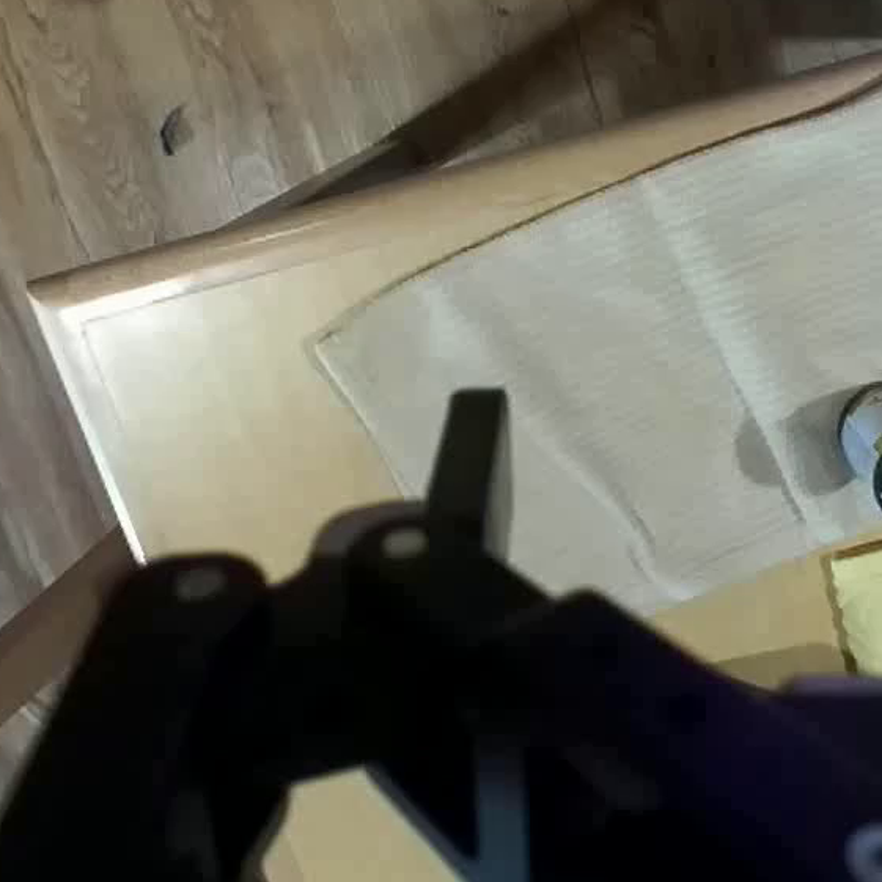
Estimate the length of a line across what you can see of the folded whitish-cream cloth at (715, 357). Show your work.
Physical size ≈ 21.9 cm
Edge pixels: (647, 171), (790, 561)
Size in the image = √((790 - 647)² + (561 - 171)²) = 415 px
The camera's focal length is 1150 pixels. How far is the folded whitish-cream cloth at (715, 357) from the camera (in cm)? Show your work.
Distance from the camera = focal length × physical size / size in the image = 1150 × 21.9 / 415 = 60.7 cm
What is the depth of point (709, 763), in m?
0.079
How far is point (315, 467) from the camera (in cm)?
59.5
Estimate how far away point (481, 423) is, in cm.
14.4
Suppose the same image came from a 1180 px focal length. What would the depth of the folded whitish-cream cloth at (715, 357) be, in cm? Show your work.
Distance from the camera = focal length × physical size / size in the image = 1180 × 21.9 / 415 = 62.3 cm
